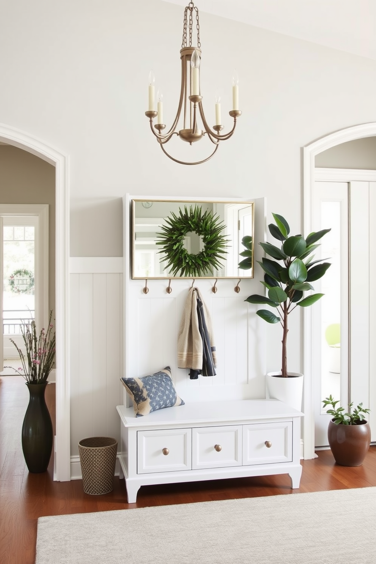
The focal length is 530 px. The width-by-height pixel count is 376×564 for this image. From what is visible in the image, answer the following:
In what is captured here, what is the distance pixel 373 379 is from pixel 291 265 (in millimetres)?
1547

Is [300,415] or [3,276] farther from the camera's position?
[3,276]

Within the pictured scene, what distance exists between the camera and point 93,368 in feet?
11.9

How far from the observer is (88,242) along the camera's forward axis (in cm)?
360

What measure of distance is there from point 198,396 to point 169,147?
174 cm

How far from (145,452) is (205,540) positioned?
663mm

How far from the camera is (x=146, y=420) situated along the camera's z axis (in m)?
3.19

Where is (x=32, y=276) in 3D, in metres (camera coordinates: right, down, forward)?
(-2.51, -0.09, 8.63)

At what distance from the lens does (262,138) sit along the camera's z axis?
389 cm

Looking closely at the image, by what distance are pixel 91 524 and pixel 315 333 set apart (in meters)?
2.22

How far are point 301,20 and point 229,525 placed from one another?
3282mm

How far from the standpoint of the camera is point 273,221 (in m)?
3.91

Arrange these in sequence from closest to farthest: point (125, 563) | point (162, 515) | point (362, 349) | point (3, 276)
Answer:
point (125, 563), point (162, 515), point (362, 349), point (3, 276)

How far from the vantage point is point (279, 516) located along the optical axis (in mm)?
2951

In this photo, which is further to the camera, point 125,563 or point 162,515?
point 162,515

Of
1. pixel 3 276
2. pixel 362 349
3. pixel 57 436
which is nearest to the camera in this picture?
pixel 57 436

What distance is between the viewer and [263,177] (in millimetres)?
3898

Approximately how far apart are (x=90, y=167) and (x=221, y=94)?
3.52 ft

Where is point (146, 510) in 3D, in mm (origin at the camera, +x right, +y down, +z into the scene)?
(-233, 1296, 3025)

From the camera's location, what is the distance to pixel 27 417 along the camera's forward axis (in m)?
3.65

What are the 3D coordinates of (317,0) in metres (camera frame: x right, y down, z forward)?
(0.83, -1.82, 3.44)

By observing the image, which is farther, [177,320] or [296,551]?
[177,320]

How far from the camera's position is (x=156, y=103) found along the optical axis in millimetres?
3527
